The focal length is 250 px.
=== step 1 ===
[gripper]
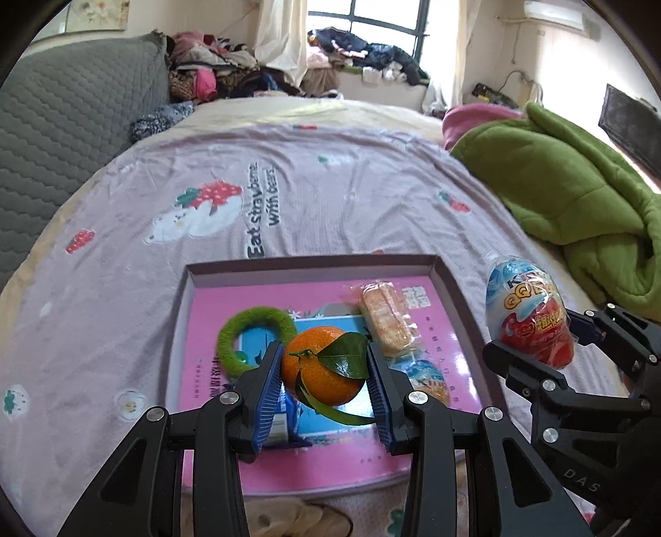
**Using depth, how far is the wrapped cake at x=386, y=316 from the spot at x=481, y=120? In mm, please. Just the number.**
658

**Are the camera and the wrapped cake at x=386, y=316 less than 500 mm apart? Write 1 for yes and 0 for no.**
1

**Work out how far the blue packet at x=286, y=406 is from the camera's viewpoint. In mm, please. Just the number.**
175

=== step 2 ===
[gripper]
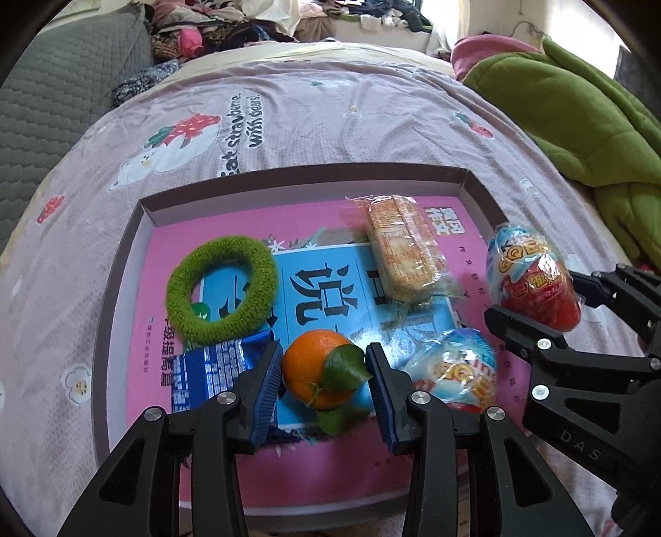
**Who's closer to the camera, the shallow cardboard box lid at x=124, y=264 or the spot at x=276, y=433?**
spot at x=276, y=433

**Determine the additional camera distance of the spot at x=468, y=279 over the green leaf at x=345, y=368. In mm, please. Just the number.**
75

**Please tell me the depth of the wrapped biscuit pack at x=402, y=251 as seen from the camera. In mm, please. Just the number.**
147

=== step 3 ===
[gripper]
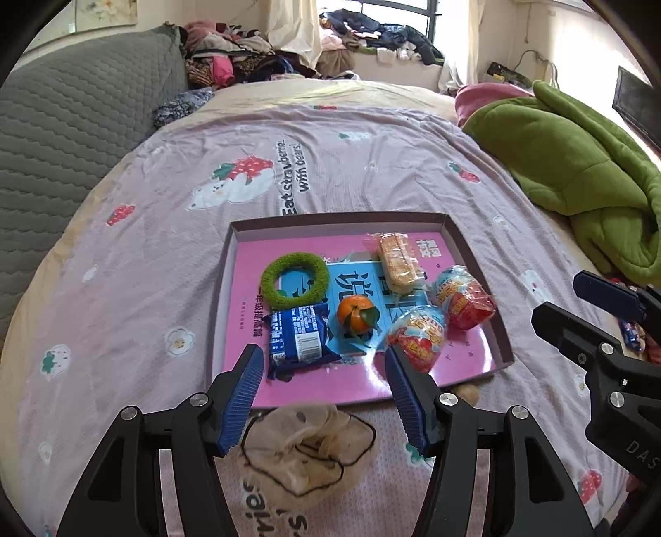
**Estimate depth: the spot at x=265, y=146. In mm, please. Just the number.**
482

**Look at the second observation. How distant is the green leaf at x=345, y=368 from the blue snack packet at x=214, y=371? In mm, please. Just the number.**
66

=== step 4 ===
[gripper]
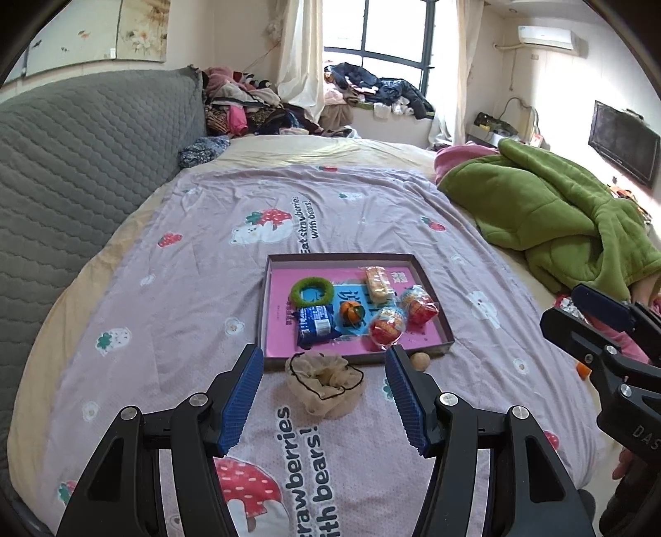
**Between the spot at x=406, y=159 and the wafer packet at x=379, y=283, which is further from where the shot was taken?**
spot at x=406, y=159

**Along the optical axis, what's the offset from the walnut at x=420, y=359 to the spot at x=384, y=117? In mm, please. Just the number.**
1963

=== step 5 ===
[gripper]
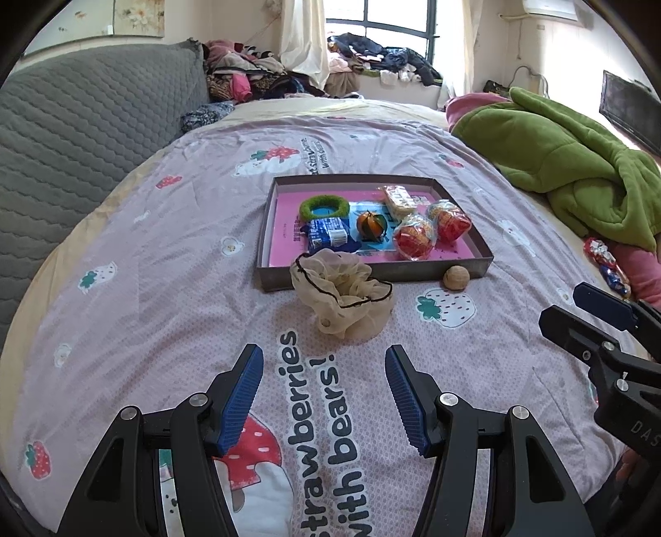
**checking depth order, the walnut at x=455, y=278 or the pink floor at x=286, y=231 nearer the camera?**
walnut

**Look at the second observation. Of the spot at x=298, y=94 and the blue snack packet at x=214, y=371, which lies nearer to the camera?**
blue snack packet at x=214, y=371

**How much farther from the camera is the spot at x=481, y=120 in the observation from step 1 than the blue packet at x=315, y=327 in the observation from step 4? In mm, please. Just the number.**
123

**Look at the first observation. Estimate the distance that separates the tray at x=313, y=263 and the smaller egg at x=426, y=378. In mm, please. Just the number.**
166

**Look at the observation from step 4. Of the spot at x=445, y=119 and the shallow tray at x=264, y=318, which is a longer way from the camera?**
spot at x=445, y=119

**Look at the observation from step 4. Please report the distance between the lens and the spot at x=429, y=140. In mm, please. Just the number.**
2478

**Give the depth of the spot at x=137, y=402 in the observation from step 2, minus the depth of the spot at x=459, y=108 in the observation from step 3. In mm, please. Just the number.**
-478

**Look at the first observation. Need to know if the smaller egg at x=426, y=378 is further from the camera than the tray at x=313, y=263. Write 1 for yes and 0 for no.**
0

